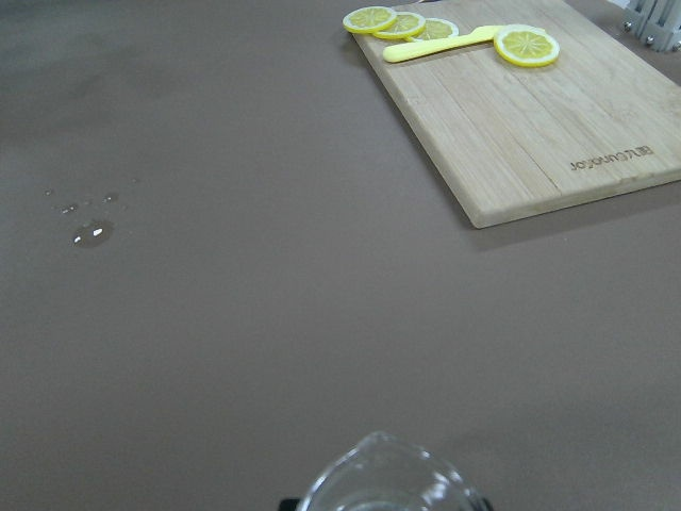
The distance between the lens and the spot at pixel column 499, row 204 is 34 centimeters.
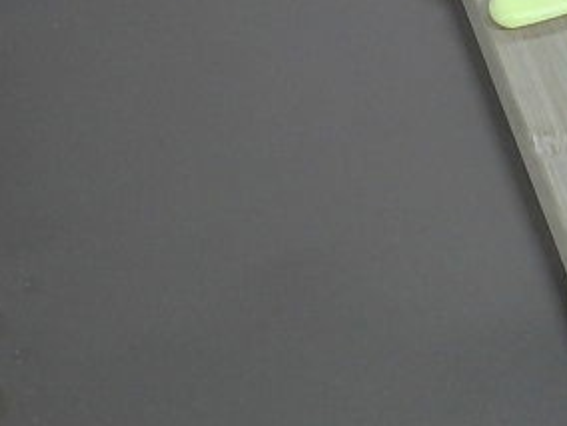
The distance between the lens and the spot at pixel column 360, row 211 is 44 centimeters.
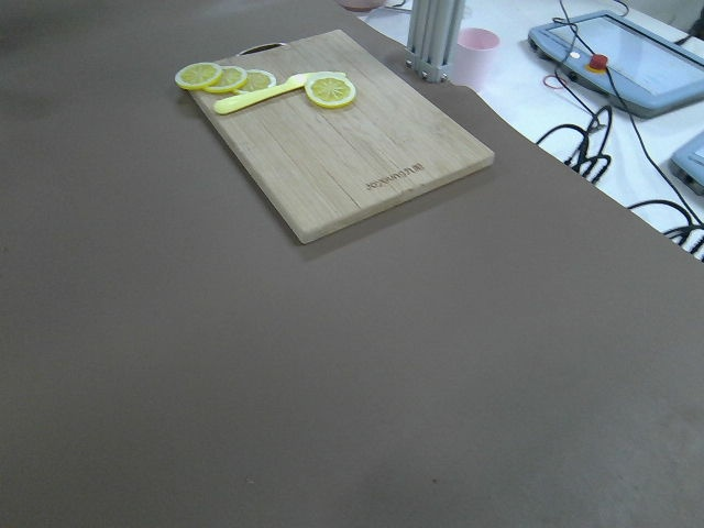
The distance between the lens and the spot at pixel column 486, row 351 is 41 centimeters.
